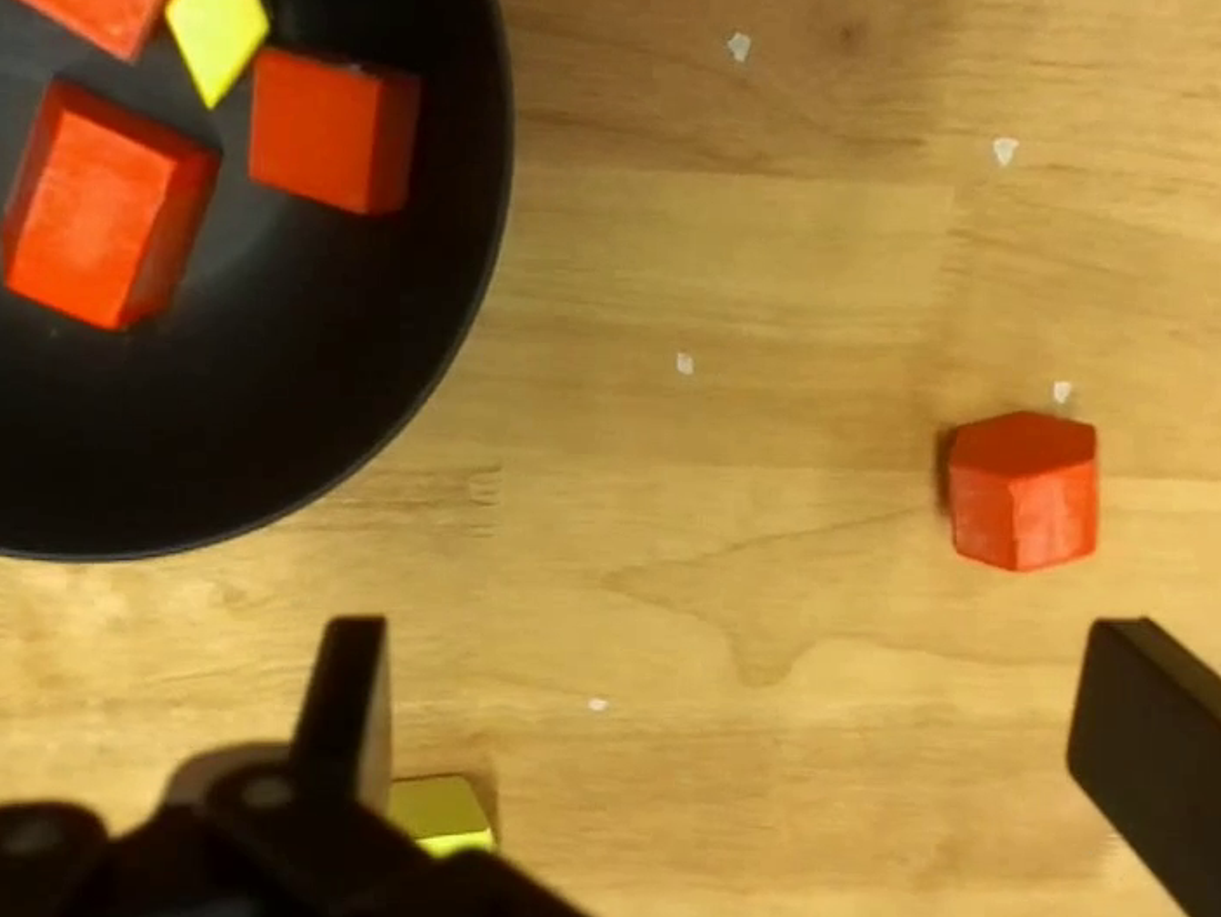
In a horizontally mirrored copy of this shot, the red block located at (338, 110) sits on which side of the small orange block located at (1025, 453), right or left?
Answer: Right
Which direction, left or right in the image, do you nudge the small yellow block located at (213, 9) to move it farther from the small orange block located at (1025, 453)?
Answer: Left
